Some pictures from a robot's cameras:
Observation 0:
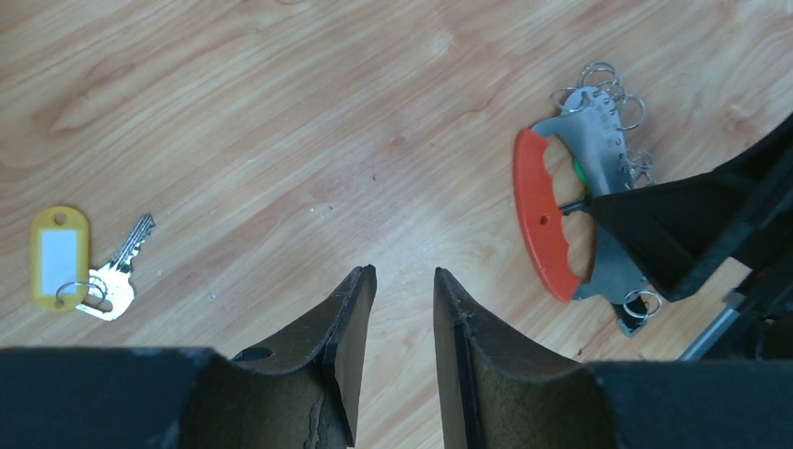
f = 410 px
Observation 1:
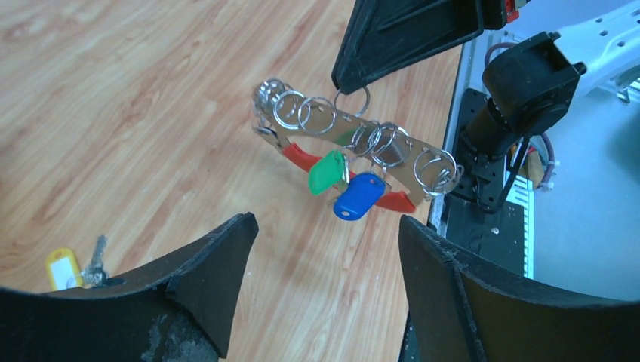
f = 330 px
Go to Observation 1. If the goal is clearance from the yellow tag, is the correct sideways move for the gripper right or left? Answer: Right
